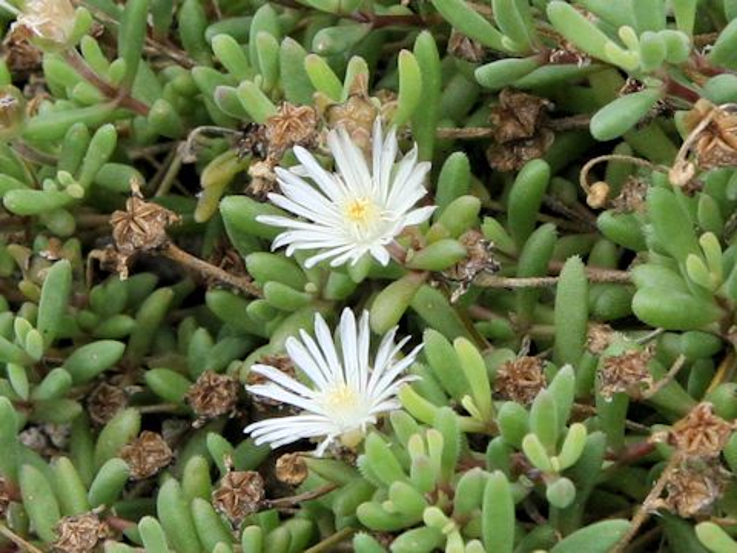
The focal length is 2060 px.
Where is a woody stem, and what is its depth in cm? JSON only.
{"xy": [211, 271], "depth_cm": 25.0}
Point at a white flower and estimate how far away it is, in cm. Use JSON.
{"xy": [333, 384], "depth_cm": 22.7}
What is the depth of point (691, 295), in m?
0.220
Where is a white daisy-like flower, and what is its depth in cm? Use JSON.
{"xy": [350, 200], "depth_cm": 23.0}
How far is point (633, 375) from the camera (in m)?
0.217
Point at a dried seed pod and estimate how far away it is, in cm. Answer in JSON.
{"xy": [694, 487], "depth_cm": 21.2}
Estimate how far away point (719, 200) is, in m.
0.225
